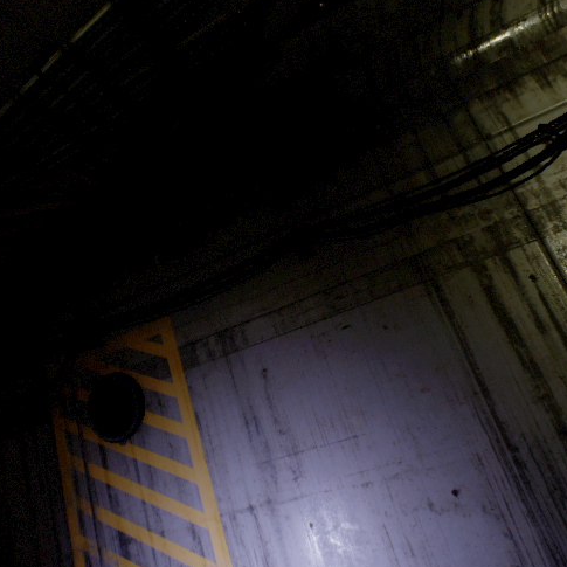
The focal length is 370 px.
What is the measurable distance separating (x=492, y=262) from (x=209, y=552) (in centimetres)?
414

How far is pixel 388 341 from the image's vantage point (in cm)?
380

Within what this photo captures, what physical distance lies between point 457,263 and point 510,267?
17.3 inches

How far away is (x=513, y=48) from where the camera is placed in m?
3.92

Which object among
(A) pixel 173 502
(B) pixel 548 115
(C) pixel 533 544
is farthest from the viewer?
(A) pixel 173 502

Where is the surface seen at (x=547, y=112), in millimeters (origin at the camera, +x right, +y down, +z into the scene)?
(2522, -1634, 3741)

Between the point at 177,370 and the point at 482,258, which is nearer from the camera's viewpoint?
the point at 482,258

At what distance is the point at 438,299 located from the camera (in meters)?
3.73

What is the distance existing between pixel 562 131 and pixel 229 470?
4.73 metres

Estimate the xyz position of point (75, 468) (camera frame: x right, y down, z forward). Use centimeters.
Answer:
(-264, 234, 459)

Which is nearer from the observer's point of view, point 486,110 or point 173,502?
point 486,110

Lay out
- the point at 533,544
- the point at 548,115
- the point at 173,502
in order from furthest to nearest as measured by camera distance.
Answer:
1. the point at 173,502
2. the point at 548,115
3. the point at 533,544

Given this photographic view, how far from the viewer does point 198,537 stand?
158 inches

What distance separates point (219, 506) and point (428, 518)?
6.87 feet

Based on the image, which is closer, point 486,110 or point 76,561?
point 486,110

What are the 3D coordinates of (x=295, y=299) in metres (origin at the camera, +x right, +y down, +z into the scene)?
(0.12, 0.18, 4.14)

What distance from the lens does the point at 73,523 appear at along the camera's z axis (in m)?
4.47

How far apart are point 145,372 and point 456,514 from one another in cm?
355

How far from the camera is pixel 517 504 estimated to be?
3293mm

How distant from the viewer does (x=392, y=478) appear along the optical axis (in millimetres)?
3587

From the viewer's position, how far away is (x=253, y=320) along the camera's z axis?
4240mm

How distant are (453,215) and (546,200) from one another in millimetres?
788

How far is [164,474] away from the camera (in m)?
4.24
